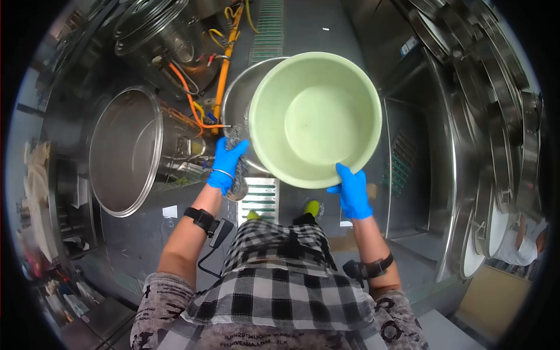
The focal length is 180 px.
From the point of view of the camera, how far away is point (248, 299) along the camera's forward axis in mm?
174

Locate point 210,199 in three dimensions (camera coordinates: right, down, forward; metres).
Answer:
(-0.145, 0.049, 0.353)

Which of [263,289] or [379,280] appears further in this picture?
[379,280]

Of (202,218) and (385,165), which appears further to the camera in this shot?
(385,165)

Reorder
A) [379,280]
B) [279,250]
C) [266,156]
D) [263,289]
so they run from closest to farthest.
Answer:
[263,289] < [379,280] < [279,250] < [266,156]

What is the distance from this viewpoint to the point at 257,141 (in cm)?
45.6

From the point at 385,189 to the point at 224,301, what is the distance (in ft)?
4.704

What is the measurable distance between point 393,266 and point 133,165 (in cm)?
124.6

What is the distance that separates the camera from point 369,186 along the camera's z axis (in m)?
1.263

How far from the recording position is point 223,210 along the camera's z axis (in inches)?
48.37

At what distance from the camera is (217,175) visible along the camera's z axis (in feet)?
1.223

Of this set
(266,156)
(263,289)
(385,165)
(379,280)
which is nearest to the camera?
(263,289)

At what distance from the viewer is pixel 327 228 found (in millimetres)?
1228

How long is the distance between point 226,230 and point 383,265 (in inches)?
13.37

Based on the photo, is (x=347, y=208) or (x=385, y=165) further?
(x=385, y=165)

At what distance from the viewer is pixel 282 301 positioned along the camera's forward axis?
182 millimetres

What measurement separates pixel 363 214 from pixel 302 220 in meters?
0.839

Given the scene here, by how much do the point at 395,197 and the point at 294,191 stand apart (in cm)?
86.8

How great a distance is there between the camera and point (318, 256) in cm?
43.3

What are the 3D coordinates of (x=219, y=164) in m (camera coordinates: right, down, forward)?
(-0.141, -0.025, 0.400)

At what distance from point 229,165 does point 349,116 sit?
34.1 cm

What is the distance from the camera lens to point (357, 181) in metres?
0.330

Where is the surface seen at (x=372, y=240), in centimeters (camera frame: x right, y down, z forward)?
(18.0, 12.8, 30.2)
